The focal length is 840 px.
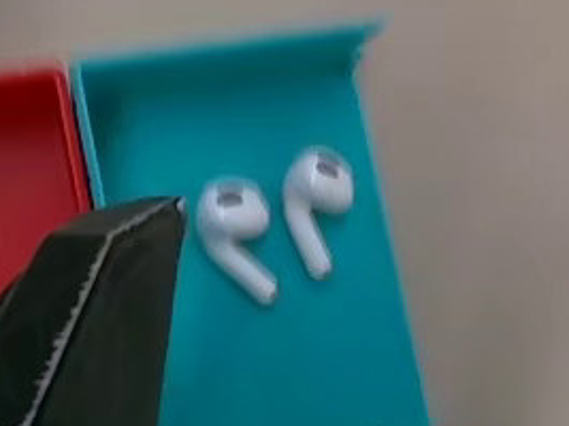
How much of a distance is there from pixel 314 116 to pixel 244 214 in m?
0.030

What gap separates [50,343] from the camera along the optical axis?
0.067 m

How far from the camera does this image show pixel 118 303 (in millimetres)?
76

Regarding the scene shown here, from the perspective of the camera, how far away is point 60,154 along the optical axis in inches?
6.96

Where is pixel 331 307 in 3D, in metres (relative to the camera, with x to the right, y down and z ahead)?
(0.011, 0.022, 0.197)

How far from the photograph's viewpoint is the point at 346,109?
0.661ft

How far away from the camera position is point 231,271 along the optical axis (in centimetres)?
18.9

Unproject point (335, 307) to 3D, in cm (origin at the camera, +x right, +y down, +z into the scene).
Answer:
(1.2, 2.2, 19.7)

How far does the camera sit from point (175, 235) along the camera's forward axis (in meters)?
0.100

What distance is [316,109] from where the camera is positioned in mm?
200

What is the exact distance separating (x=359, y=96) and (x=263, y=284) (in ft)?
0.183

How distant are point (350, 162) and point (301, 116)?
0.016m

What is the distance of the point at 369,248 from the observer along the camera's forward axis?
20.0cm

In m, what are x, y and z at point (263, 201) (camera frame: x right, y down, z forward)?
(-0.004, -0.003, 0.193)

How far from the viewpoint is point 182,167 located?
18.9cm
